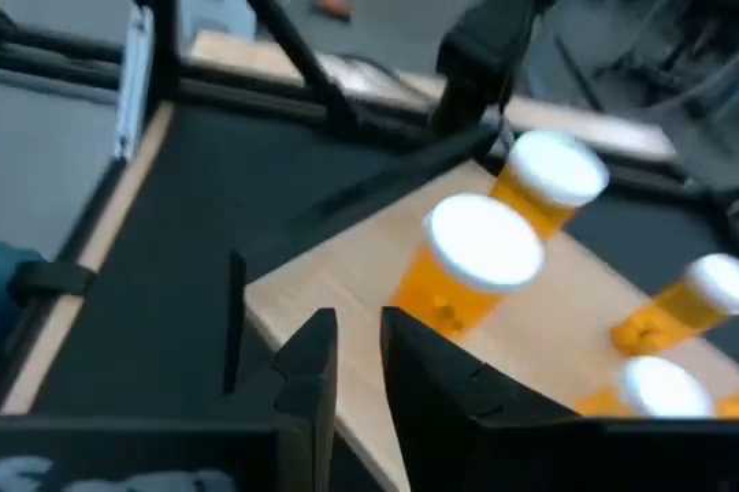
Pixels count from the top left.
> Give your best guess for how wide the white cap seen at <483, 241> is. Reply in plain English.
Something like 4.5cm.
